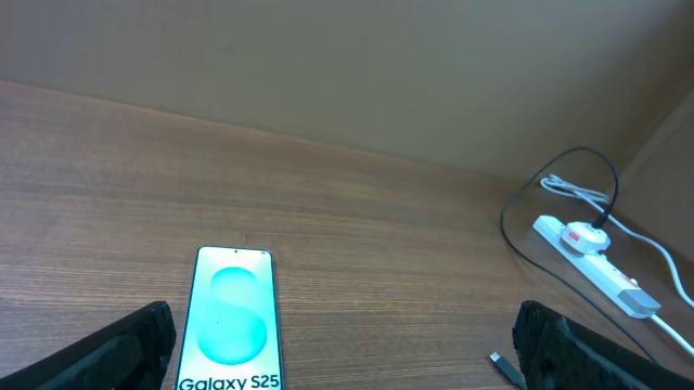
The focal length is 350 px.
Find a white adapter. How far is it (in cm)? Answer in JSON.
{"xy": [575, 238], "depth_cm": 54.7}
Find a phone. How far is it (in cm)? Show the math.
Position in the image: (230, 350)
Edge pixels: (187, 317), (277, 317)
Apparent size = 277 - 187 = 90 px
True size ~ 6.8 cm
Depth = focal length * true size / apparent size = 350 * 6.8 / 90 = 26.4 cm
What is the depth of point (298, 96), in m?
0.59
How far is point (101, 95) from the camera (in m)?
0.52
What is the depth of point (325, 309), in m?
0.32
